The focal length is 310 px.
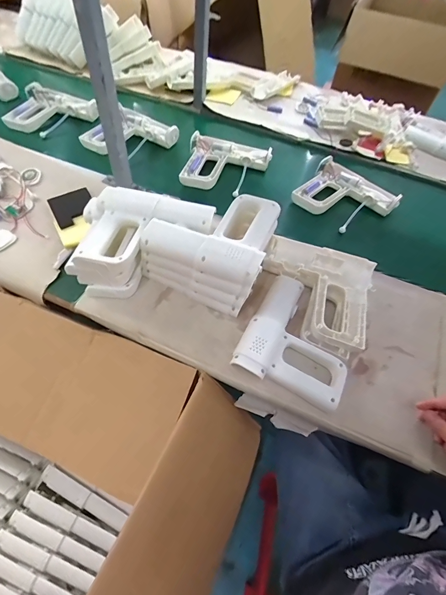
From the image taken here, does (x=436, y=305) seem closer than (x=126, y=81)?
Yes

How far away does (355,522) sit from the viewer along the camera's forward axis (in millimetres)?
547

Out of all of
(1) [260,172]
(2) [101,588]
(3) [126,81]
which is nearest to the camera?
(2) [101,588]

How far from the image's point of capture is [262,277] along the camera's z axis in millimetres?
625

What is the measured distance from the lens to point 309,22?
1270mm

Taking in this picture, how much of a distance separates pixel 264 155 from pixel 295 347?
0.549 m

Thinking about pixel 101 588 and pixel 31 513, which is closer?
pixel 101 588

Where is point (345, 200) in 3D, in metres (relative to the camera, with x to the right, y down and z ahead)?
(0.316, -0.250, 0.793)

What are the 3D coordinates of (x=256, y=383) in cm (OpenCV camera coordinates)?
(5.6, 14.3, 51.1)

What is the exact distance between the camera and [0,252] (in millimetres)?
617

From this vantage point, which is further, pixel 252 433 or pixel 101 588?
pixel 252 433

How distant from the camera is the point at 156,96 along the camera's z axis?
3.238 ft

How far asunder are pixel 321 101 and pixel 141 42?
0.654 meters

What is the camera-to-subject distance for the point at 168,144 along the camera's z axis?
86.1 cm

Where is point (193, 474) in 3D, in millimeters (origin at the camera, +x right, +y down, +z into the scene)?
(-48, 294, 510)

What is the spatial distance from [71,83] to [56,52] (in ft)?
0.300

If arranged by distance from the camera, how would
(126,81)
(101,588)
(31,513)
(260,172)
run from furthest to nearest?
1. (126,81)
2. (260,172)
3. (31,513)
4. (101,588)

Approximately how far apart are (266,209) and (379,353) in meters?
0.334

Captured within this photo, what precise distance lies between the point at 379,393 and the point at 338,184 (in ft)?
1.767

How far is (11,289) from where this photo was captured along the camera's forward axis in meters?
0.604

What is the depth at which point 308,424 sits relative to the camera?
520mm

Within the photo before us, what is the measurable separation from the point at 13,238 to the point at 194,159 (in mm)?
457

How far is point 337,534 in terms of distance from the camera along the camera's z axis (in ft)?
1.814
